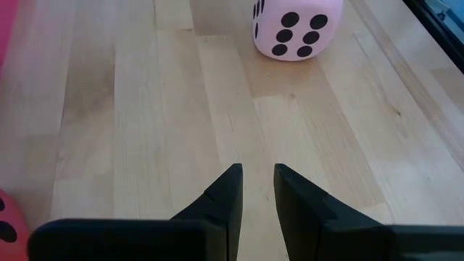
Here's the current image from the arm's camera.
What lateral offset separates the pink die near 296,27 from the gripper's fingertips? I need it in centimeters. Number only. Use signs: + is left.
-5.1
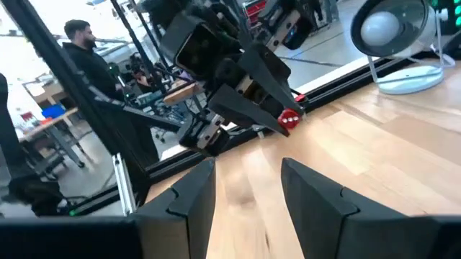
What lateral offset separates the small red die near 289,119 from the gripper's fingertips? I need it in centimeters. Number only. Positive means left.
-3.6
